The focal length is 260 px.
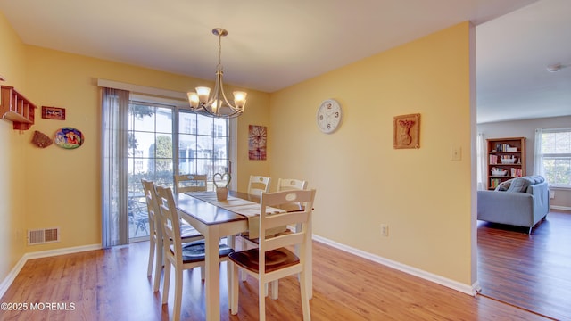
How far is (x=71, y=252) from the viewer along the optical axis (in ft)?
10.3

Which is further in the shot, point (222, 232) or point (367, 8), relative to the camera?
point (367, 8)

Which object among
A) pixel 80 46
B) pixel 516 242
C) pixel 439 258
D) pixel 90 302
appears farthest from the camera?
pixel 516 242

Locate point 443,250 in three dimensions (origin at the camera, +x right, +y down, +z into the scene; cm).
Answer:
(149, 84, 245)

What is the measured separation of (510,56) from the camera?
3.11 m

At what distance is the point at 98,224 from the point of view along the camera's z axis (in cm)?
330

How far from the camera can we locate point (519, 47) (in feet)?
9.40

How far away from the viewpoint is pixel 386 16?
7.45 ft

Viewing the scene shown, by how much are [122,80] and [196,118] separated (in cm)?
107

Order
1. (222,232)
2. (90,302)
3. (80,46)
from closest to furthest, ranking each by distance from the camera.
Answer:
(222,232) → (90,302) → (80,46)

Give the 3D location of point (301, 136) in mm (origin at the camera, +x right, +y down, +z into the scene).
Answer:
(247, -373, 4129)

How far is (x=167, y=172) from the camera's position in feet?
12.5

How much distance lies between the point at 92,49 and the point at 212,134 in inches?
72.1

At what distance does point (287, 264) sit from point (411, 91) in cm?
213

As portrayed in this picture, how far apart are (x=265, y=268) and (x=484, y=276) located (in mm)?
2365

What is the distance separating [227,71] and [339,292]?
3067 millimetres

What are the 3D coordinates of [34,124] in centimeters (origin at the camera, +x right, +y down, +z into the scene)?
(-281, -40, 293)

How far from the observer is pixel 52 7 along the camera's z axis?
217 cm

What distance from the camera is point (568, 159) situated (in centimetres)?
670

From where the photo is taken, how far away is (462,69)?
7.59ft

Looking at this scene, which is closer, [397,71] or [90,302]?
[90,302]

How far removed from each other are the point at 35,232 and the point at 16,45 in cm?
199
